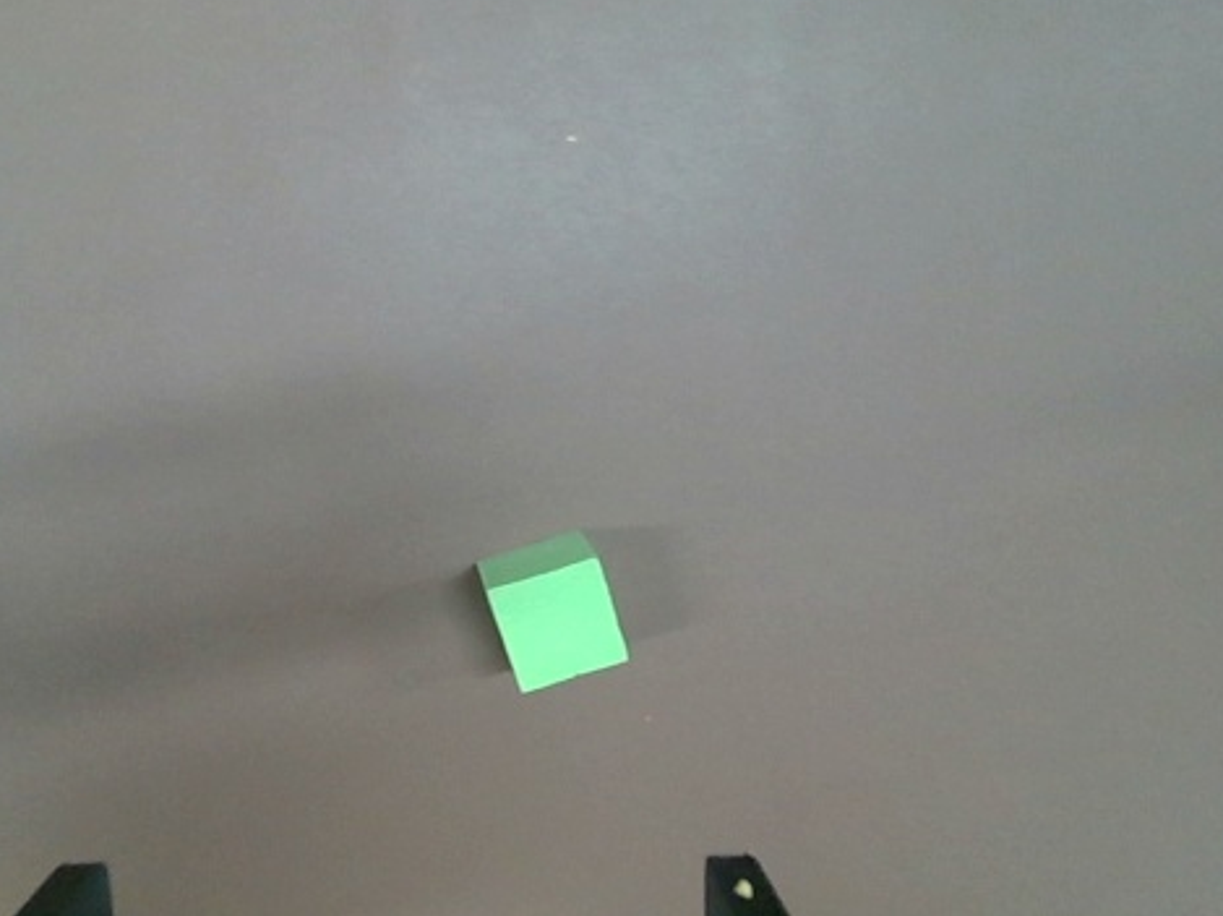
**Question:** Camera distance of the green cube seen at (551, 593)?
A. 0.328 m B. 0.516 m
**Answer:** B

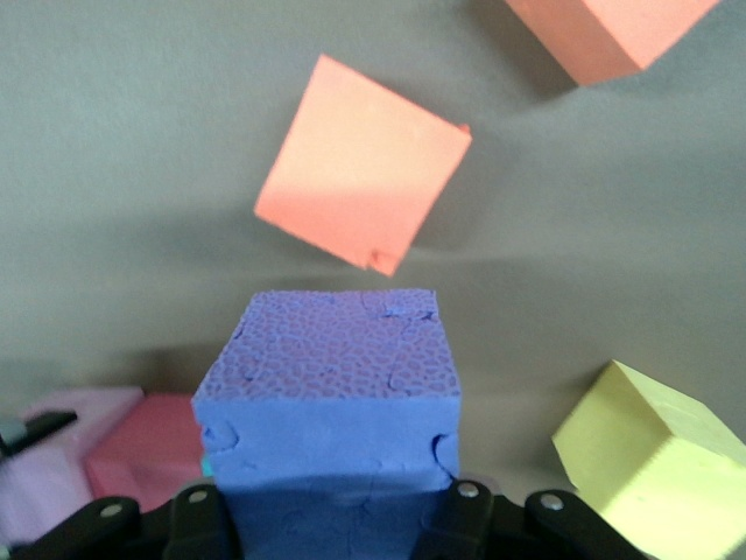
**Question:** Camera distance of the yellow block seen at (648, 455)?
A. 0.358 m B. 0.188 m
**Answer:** B

